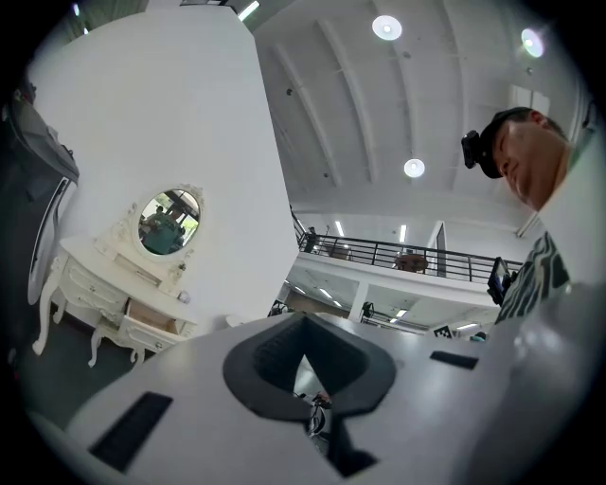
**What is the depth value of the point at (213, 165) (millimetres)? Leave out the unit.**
1102

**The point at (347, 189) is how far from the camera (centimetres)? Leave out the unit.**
555.0

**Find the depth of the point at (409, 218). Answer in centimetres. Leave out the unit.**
462.6

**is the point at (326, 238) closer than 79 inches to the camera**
Nope.

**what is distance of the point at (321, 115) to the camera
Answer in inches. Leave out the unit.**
146.0

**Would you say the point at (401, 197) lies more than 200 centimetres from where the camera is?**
Yep.

